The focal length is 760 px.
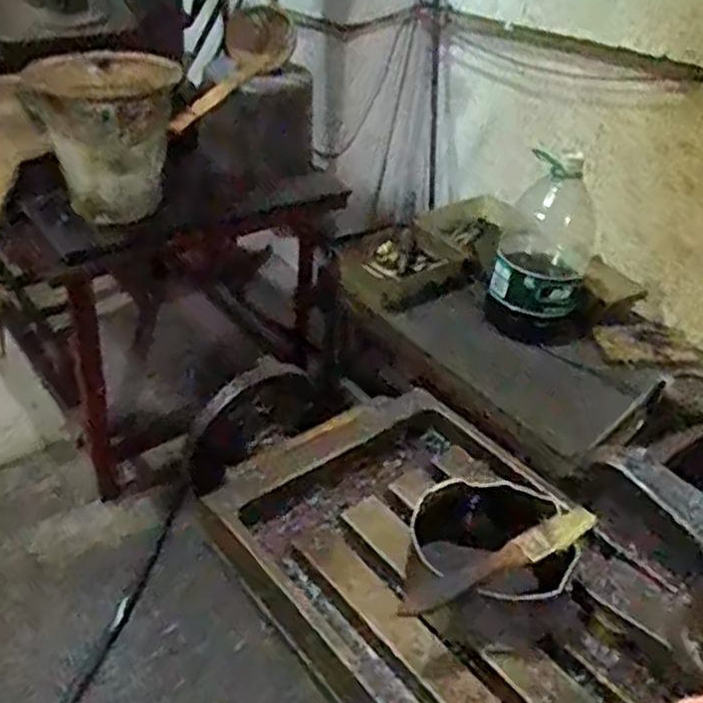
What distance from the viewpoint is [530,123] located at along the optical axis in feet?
6.074

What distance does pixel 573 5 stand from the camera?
1.695 metres

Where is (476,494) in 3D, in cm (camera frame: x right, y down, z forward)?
(9.1, 10.4, 56.2)

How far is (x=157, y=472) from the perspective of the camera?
1.779 meters

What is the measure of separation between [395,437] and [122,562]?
1114 millimetres

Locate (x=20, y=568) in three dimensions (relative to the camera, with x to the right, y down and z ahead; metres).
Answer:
(-0.677, 0.443, 1.548)

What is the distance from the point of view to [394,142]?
6.983 ft

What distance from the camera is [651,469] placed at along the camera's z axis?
24.68 inches

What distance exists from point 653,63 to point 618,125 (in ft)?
0.466

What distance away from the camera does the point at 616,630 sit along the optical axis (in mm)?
516

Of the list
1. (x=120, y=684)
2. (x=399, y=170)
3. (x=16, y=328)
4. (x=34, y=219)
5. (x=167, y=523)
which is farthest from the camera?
(x=399, y=170)

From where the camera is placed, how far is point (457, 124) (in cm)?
212.5

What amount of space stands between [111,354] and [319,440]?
1489mm

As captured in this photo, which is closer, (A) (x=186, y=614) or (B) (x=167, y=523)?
(A) (x=186, y=614)

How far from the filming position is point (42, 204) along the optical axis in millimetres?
1374

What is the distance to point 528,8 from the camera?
1.784 m

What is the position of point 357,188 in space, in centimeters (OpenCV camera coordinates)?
(1.8, -46.8, 217.7)

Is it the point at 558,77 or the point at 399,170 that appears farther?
the point at 399,170

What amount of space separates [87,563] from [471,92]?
5.041 ft

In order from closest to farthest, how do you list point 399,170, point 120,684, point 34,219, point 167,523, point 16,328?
1. point 120,684
2. point 34,219
3. point 167,523
4. point 16,328
5. point 399,170

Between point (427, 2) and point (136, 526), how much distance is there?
59.06 inches

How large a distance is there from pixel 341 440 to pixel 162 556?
3.345 ft
